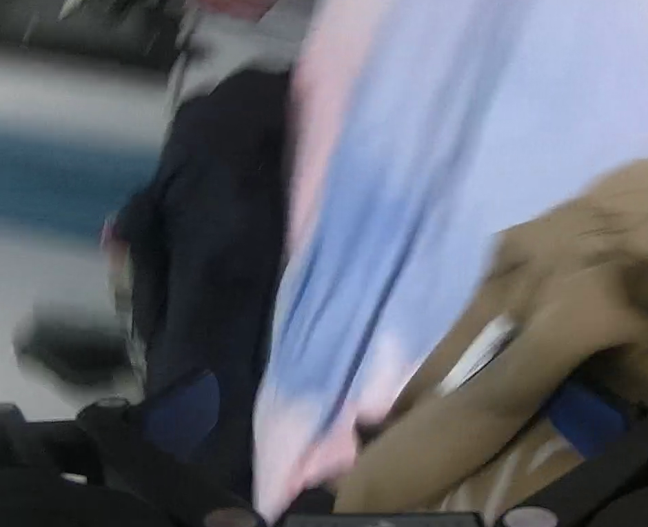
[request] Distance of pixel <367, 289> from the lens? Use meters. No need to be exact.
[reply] I'd estimate 0.32 m.
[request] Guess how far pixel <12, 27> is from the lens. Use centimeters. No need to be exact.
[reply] Roughly 157 cm from the viewpoint.
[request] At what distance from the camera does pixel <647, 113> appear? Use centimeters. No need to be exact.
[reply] About 15 cm.
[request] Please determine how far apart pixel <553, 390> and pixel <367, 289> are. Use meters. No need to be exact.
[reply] approx 0.22 m
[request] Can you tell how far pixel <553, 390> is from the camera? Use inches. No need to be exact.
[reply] That's 4 in.
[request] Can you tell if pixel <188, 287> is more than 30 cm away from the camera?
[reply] yes
